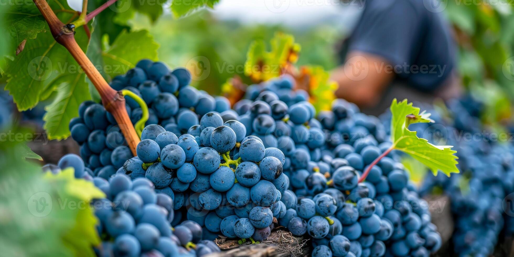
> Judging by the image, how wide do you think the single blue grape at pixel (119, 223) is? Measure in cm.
1.5 cm
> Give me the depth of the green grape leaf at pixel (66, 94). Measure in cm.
36.0 cm
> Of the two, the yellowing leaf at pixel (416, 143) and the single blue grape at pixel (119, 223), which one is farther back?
the yellowing leaf
